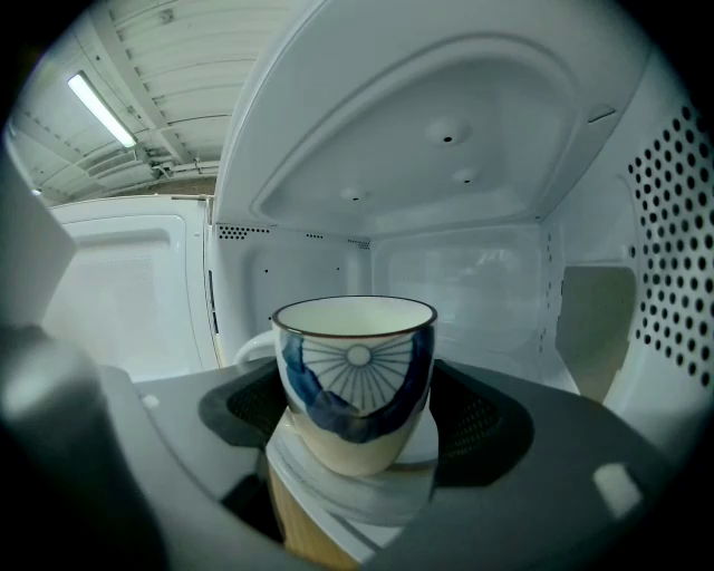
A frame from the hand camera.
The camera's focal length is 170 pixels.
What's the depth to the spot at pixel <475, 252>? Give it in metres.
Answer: 0.210
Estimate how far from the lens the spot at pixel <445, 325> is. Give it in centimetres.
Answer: 24.7
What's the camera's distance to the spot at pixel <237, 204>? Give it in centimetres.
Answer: 10.9
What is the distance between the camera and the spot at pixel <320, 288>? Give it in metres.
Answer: 0.265
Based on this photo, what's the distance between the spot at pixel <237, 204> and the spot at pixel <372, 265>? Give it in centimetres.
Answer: 26.3
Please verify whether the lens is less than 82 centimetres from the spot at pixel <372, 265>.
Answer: yep
